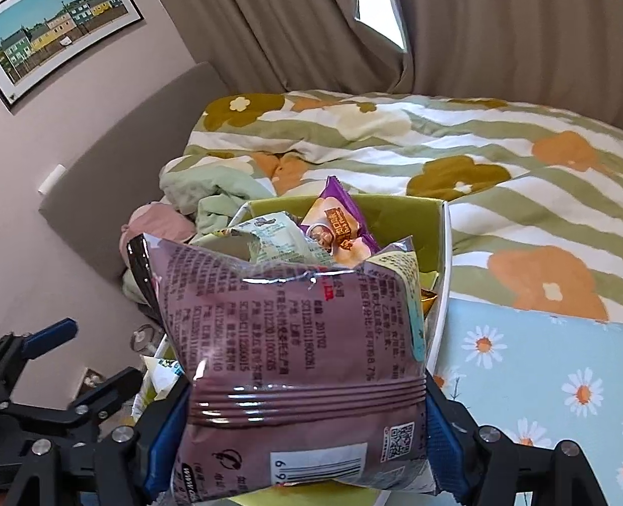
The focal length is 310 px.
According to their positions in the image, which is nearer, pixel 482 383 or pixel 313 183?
pixel 482 383

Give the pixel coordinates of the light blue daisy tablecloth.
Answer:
(571,381)

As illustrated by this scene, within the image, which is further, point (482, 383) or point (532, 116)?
point (532, 116)

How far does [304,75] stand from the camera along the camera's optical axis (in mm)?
1304

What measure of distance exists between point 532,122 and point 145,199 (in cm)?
140.4

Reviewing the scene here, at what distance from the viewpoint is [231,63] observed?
131.1cm

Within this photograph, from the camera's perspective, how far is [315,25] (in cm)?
107.7

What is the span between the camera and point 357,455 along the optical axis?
0.078 metres

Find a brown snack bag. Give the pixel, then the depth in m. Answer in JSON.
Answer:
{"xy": [294, 364], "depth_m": 0.081}

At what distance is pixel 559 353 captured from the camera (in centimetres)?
25.7

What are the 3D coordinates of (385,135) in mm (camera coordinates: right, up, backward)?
(232, 378, -912)

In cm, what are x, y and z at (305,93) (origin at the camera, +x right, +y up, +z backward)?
(-2.0, 69.7, -121.5)

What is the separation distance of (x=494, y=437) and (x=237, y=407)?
2.84 inches

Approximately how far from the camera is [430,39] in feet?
3.127

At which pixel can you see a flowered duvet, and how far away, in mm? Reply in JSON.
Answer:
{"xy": [530, 159], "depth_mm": 684}

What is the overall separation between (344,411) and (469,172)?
79.0cm

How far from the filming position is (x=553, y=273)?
1.578 feet

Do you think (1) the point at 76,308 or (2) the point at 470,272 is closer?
(2) the point at 470,272

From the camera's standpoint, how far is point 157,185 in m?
1.131

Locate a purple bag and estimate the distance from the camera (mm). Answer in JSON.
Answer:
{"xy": [340, 224], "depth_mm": 297}

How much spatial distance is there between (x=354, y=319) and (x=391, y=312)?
1.4cm
